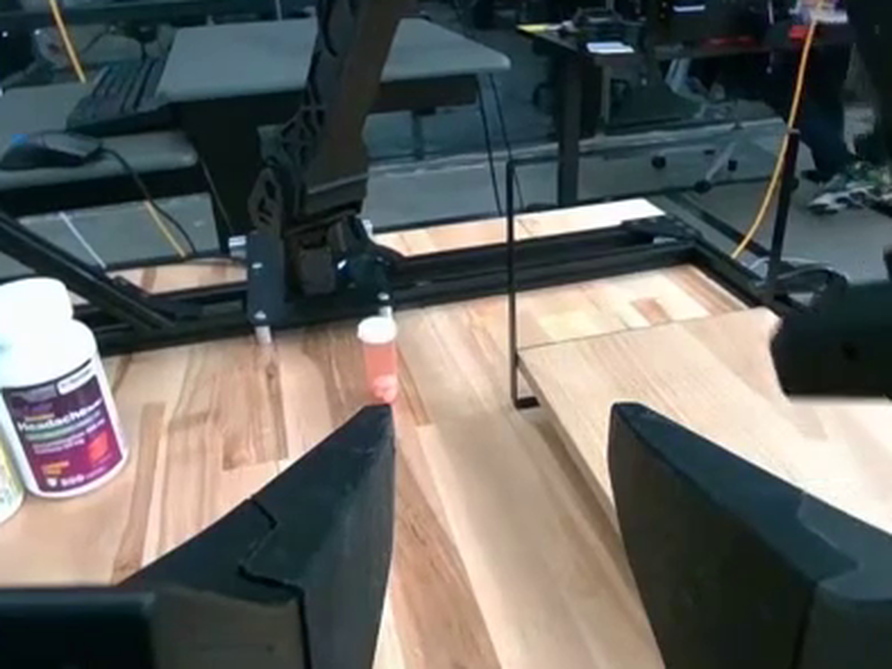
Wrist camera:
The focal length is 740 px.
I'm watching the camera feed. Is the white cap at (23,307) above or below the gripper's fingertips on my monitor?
Above.
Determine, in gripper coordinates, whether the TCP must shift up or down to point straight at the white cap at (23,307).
Down.
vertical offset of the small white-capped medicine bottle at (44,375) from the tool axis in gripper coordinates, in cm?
12.9 cm down.
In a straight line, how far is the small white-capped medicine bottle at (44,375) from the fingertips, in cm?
39.6 cm.
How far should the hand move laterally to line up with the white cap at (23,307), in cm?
25.4 cm to the left.
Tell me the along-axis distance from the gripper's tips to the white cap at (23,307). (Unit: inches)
11.8 in.
